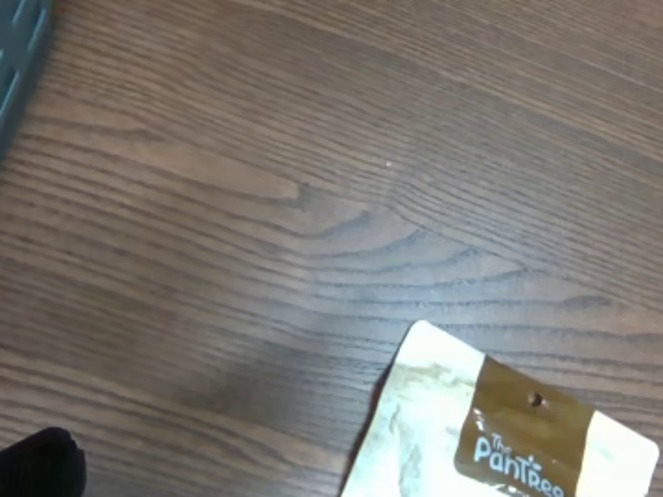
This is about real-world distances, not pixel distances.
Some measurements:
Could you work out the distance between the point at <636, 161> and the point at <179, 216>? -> ~264 millimetres.
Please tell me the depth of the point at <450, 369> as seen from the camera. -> ~304 millimetres.
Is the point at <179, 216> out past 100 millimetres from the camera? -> Yes.
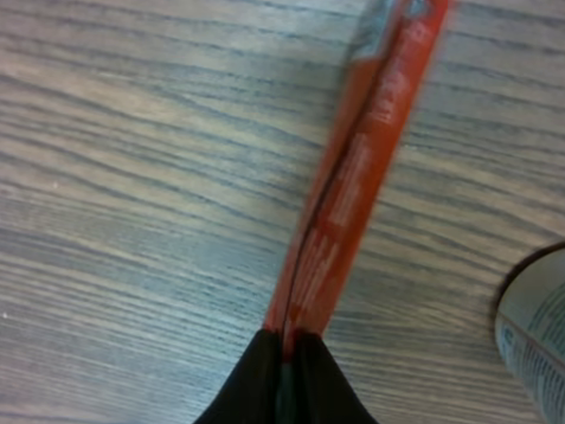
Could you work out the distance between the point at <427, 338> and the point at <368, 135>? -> ~94 millimetres.
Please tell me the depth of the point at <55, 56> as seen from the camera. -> ~144 millimetres.
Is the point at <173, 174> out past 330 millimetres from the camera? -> No.
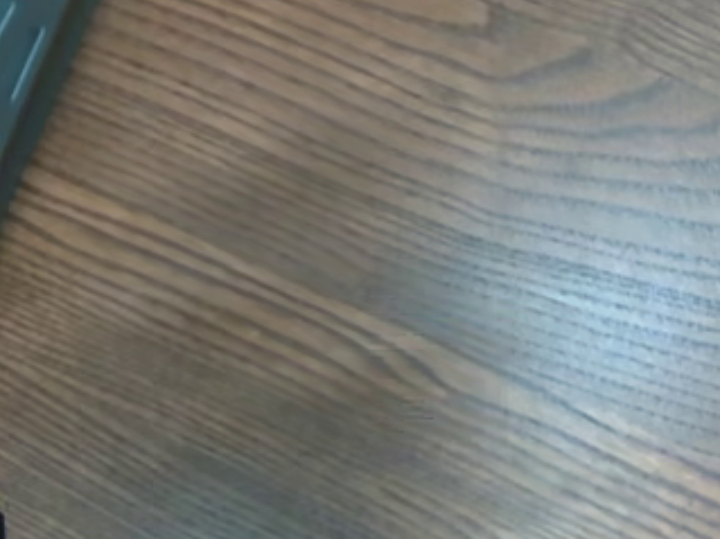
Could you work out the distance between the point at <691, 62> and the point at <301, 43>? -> ~143 millimetres.
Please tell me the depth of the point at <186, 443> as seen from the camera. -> ~268 millimetres.
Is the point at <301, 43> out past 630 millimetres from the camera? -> No.
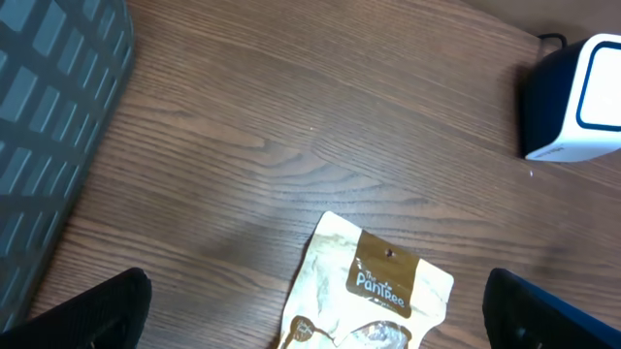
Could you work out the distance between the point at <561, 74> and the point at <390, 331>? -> ~313 millimetres.
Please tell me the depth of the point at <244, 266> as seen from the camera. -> ~295 millimetres.
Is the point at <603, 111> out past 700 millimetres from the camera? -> No.
